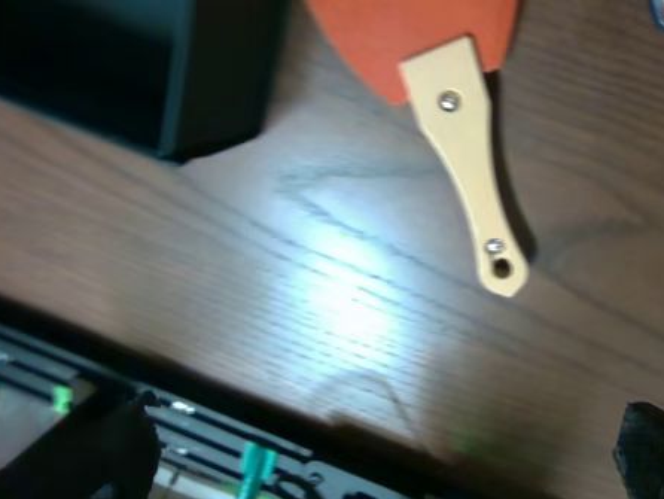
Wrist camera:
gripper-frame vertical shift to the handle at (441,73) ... 5.9 centimeters up
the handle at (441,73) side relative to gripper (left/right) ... Right
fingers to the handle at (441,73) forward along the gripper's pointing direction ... 16.6 centimeters
